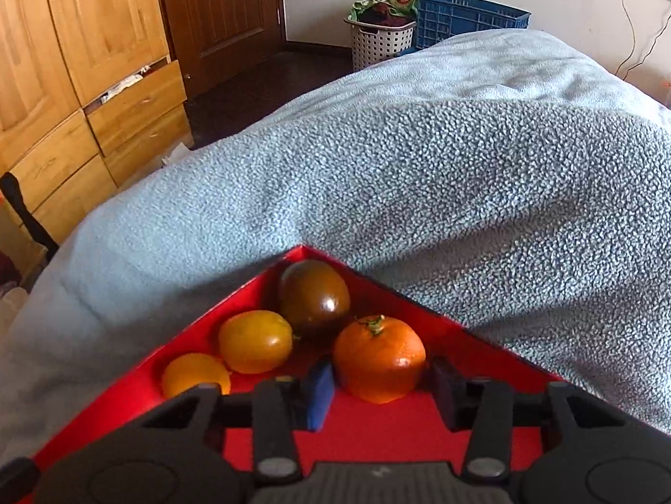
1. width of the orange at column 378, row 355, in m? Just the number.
0.035
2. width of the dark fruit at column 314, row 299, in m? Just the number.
0.035
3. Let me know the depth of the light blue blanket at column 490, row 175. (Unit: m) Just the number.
0.138
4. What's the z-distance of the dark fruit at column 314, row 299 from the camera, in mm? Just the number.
168
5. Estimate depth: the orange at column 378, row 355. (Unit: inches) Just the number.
5.0
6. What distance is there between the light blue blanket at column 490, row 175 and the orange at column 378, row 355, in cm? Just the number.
8.4
